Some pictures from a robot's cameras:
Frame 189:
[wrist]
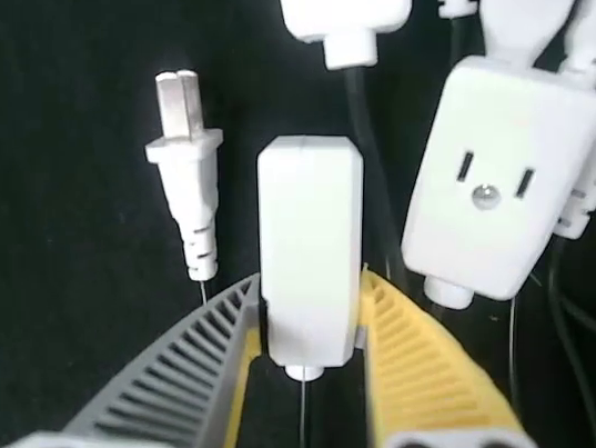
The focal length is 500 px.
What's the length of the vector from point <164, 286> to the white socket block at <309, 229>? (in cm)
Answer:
5.4
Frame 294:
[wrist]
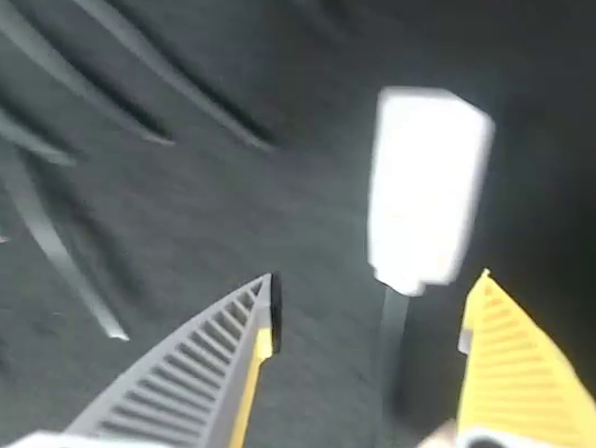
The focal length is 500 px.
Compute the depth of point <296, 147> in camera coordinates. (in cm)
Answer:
16.3
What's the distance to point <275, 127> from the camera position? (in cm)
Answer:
16.2
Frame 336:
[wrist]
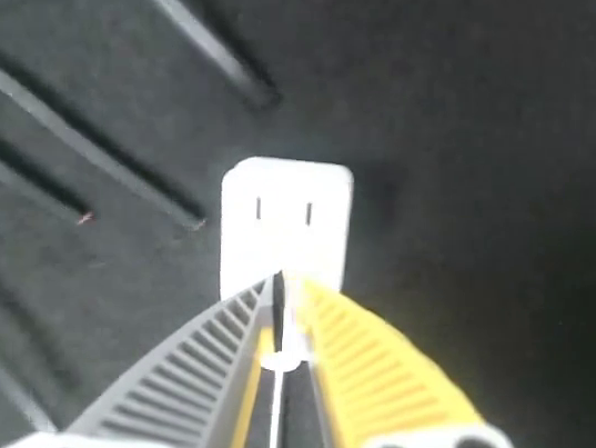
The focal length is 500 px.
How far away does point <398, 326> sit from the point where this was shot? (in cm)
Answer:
14.9
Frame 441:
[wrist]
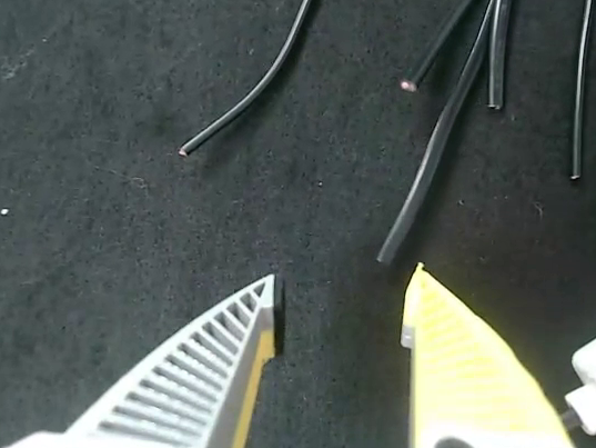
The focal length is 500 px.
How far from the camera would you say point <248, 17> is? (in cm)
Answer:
17.5
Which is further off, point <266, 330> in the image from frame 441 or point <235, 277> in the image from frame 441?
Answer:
point <235, 277> in the image from frame 441
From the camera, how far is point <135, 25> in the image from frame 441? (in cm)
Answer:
18.0
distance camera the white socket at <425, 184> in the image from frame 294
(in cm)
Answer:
16.2
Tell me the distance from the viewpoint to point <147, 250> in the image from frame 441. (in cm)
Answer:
17.1
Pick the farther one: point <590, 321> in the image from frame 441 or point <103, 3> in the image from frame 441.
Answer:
point <103, 3> in the image from frame 441
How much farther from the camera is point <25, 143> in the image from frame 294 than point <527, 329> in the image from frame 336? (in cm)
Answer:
2.7
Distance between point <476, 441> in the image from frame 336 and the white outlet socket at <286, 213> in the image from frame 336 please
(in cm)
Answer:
6.2
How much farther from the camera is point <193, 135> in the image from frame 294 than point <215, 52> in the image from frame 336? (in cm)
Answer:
3.2
